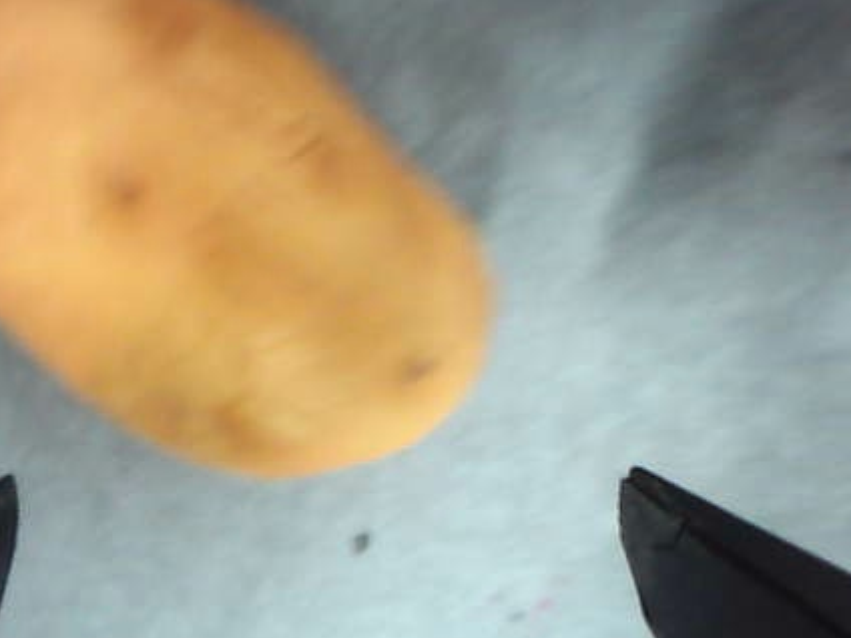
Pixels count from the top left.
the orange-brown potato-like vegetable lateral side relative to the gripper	left
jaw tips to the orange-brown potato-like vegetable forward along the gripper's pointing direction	0.5 cm
